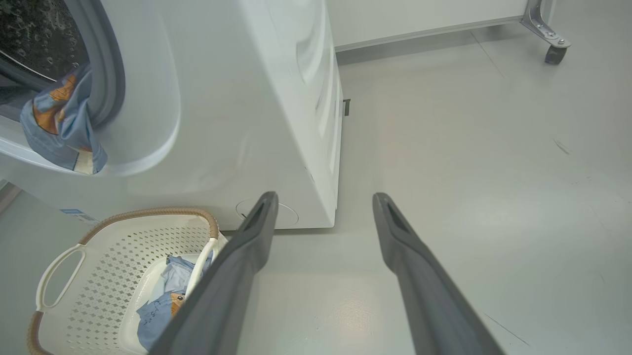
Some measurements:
**Question:** How long would a straight line from the washer @ [247, 98] to the surface at [133, 225] be? Reply in plain English.
**Answer:** It comes to 0.364 m.

**Question:** For this image, determine the depth of the surface at [576, 300]. Reply in plain English.
**Answer:** 0.307 m from the camera.

**Question:** What's the range from the camera to the washer @ [247, 98]? Reply in plain English.
**Answer:** Close to 0.236 m.

**Question:** Out of the surface at [370, 322] and the surface at [133, 225], which is closer in? Reply in plain English.
**Answer:** The surface at [370, 322] is closer to the camera.

**Question:** how far is it the surface at [362, 293] to the surface at [370, 322]
Reply in plain English.
**Answer:** They're about 0.043 m apart.

**Question:** Please verify whether the lens is less than 0.08 m from the surface at [180, 16]. (Y/N)
**Answer:** N

